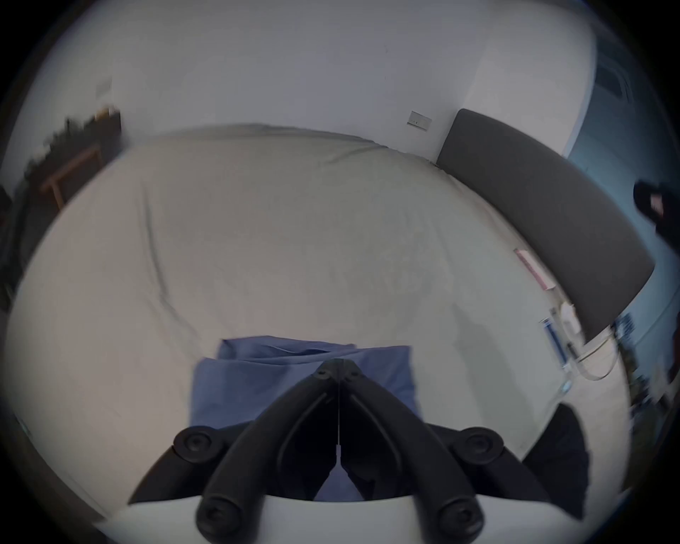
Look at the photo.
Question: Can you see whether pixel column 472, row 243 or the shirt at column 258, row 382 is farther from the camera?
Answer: Pixel column 472, row 243.

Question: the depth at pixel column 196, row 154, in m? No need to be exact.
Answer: Around 0.50 metres.

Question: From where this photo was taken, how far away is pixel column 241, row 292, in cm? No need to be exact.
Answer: Around 24 centimetres.

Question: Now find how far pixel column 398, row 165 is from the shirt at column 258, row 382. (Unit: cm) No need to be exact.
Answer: Around 98 centimetres.

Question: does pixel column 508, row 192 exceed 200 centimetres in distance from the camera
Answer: No.

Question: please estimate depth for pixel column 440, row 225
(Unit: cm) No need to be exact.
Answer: Around 51 centimetres.

